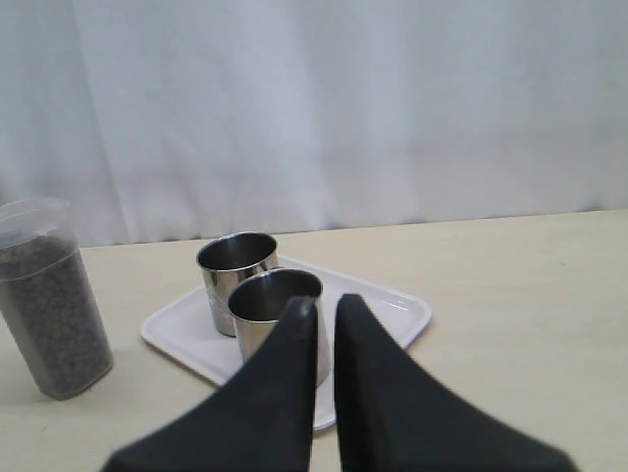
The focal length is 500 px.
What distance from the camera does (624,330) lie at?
45.9 centimetres

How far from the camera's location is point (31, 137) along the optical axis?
721 millimetres

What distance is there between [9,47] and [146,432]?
0.545 m

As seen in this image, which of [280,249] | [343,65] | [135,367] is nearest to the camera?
[135,367]

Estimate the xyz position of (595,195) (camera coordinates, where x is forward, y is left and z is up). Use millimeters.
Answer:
(663, -365, 54)

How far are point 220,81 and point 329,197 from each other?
0.213 meters

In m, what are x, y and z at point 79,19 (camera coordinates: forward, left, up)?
(0.632, 0.297, 0.273)

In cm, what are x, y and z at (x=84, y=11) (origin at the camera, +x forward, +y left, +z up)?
(62.6, 28.8, 28.1)

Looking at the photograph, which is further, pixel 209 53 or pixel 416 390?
pixel 209 53

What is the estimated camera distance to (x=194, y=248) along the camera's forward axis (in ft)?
2.408

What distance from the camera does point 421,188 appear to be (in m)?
0.686

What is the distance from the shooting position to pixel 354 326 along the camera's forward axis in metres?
0.099

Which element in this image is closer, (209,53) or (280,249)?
(209,53)

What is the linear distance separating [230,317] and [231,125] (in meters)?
0.286

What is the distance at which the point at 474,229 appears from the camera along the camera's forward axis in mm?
673

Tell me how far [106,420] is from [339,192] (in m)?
0.402

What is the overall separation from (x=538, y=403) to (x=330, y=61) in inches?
17.18

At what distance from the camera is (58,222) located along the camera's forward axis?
1.399 ft

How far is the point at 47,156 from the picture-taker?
0.731 meters

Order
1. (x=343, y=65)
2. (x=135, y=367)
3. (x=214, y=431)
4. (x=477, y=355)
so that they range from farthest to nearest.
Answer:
(x=343, y=65)
(x=135, y=367)
(x=477, y=355)
(x=214, y=431)

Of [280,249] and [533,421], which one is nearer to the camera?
[533,421]

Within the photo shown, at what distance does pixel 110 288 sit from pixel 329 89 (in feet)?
1.247

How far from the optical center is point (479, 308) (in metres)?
0.514
